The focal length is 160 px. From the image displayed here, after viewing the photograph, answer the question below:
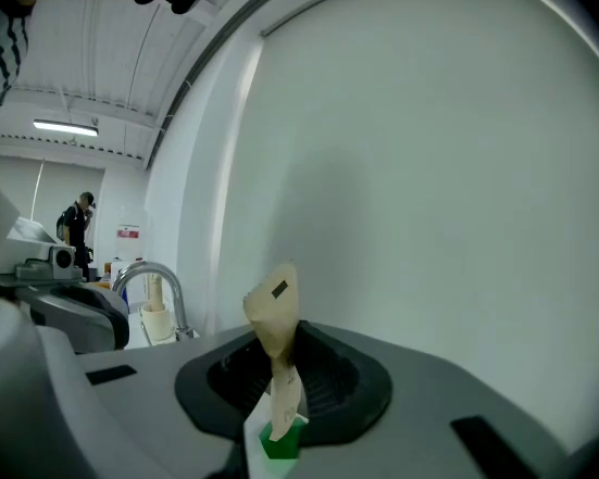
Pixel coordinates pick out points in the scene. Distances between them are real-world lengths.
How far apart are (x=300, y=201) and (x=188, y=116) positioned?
0.97 metres

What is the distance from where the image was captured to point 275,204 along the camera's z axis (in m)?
0.44

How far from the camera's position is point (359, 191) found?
309 mm

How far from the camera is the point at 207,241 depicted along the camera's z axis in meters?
0.58

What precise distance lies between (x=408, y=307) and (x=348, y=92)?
50.0cm

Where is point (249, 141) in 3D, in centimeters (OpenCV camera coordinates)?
(-18.7, -37.7, 55.8)

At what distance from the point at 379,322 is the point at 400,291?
66 millimetres

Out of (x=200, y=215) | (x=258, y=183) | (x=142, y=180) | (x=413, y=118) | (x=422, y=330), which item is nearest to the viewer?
(x=422, y=330)

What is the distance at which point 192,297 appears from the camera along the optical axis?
0.53 m

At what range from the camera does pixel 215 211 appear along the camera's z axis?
1.962 ft

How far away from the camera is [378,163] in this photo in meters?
0.29

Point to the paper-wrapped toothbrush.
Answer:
[273, 332]

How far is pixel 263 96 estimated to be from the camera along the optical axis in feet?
1.81

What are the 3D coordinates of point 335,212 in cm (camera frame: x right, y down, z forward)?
(7.4, -5.6, 33.5)

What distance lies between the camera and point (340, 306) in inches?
12.11

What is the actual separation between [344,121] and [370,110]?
0.214 ft

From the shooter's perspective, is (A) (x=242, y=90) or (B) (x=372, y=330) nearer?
(B) (x=372, y=330)

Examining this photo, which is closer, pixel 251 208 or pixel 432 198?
pixel 432 198
